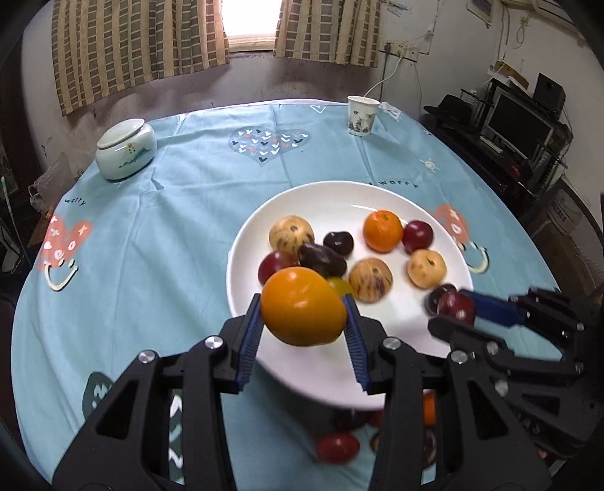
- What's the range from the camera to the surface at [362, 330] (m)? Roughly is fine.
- about 0.09 m
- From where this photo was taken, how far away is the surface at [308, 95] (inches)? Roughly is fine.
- about 38 in
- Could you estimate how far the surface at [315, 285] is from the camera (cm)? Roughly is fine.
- about 10 cm
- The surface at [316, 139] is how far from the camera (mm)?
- about 437 mm
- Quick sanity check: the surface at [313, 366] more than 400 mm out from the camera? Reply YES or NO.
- NO
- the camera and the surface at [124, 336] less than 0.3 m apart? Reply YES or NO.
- YES
